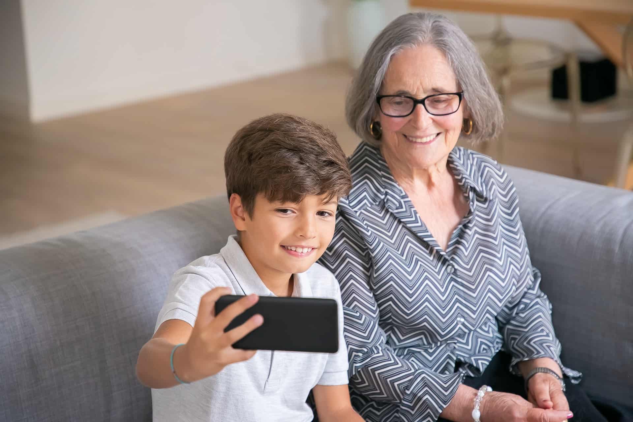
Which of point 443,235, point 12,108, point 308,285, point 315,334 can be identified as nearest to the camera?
point 315,334

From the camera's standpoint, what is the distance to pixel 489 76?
1618mm

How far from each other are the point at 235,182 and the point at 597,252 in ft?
2.72

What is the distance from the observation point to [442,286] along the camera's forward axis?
4.79 ft

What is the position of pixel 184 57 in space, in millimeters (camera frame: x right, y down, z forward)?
(-991, -1147, 5566)

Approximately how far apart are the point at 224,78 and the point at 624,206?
450 centimetres

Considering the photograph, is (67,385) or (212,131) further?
(212,131)

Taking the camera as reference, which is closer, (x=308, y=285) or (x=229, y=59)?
(x=308, y=285)

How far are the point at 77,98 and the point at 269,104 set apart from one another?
4.30ft

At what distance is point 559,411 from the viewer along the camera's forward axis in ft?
4.47

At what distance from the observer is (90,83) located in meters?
5.12

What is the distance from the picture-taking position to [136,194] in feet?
12.2

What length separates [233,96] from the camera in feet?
17.7

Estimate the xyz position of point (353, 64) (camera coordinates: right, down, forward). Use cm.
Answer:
(30, -118, 598)

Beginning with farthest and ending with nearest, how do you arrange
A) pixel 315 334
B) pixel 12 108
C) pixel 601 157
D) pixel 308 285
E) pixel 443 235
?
1. pixel 12 108
2. pixel 601 157
3. pixel 443 235
4. pixel 308 285
5. pixel 315 334

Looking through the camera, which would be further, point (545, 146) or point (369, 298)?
point (545, 146)

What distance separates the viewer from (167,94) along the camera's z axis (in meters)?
5.48

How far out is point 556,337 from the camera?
1622 millimetres

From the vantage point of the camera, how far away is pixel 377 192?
1489 mm

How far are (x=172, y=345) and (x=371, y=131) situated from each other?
28.1 inches

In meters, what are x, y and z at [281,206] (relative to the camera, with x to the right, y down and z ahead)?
(-0.05, -0.01, 1.15)

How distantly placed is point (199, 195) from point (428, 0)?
1429mm

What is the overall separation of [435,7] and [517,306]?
6.15 feet
